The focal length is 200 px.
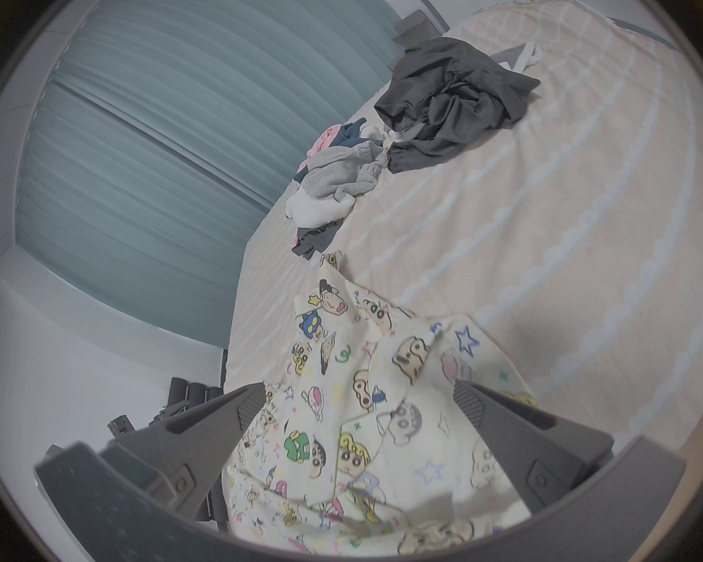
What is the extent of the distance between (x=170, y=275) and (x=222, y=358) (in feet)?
3.425

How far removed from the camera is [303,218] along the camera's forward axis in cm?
42.1

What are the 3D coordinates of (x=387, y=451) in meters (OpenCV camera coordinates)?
(0.034, 0.166, 0.159)

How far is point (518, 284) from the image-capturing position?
0.496 ft

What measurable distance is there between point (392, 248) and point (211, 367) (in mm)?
2259

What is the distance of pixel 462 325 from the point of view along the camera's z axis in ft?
0.529

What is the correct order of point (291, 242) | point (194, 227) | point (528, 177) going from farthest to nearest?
point (194, 227) > point (291, 242) > point (528, 177)

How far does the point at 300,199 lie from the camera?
0.413 metres

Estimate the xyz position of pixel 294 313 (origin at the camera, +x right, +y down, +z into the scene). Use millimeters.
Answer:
(-115, 65, 396)

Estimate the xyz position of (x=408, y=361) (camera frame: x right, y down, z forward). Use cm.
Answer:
(5.3, 7.4, 17.4)

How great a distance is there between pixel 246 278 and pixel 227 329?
4.945 ft

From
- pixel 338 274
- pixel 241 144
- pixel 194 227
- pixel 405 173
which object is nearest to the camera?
pixel 338 274

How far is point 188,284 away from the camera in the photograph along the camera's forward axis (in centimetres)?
149.5

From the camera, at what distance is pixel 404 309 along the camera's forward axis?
229mm

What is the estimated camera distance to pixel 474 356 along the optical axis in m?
0.147

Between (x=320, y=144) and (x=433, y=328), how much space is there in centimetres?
55.6

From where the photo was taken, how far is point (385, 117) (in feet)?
1.084

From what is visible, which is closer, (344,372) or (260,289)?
(344,372)

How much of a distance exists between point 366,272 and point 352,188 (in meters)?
0.205

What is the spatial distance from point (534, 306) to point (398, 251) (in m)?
0.180

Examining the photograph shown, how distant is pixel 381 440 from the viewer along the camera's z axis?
0.168m

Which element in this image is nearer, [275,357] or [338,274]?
[338,274]

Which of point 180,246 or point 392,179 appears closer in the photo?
point 392,179
